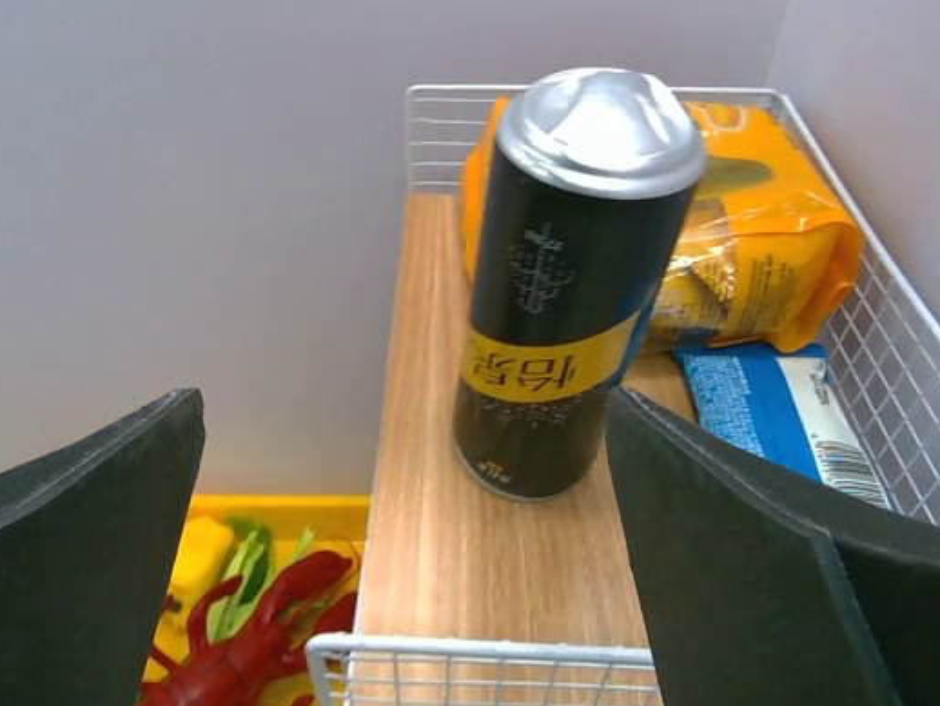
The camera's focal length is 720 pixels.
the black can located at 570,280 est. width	5.3 cm
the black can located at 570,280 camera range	19.0 cm
